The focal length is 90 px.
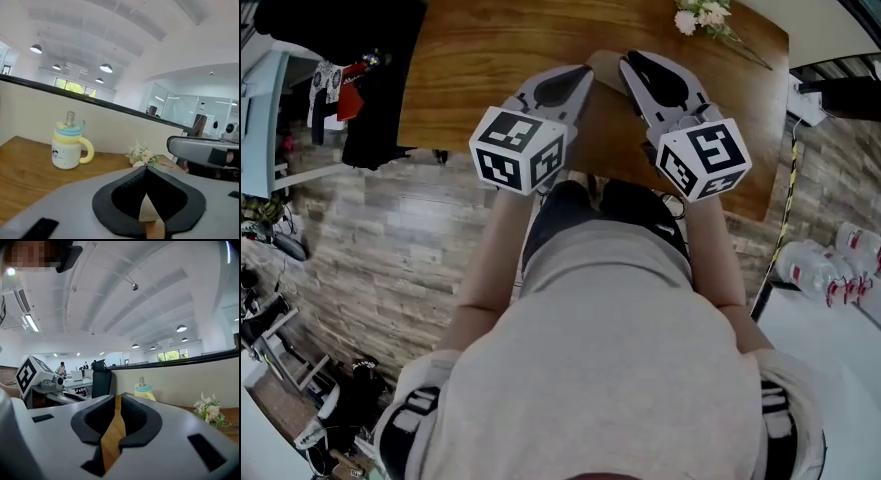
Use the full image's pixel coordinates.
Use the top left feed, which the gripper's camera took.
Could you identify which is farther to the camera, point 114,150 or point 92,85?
point 92,85

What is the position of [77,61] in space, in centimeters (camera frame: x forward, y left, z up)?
(479.2, 250.6, 315.3)

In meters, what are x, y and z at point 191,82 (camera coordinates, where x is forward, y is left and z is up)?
(2.887, -2.799, 1.556)

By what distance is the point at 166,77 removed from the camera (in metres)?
2.198

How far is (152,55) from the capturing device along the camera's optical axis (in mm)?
2680

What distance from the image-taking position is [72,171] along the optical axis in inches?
13.28

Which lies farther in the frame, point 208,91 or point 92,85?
point 92,85

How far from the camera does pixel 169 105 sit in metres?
3.654

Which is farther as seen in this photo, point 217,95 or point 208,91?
point 208,91

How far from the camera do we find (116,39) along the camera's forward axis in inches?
118.98

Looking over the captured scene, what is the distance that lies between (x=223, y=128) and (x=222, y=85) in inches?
57.28

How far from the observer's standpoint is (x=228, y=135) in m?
0.084

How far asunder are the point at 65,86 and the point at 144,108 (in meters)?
4.607

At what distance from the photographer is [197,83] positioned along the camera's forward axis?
8.632 feet

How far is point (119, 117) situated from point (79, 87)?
565.3cm

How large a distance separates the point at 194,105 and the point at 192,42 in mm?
2300

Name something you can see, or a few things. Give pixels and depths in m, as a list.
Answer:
- blue lid (69,130): 0.327 m

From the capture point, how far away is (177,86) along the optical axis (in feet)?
11.504
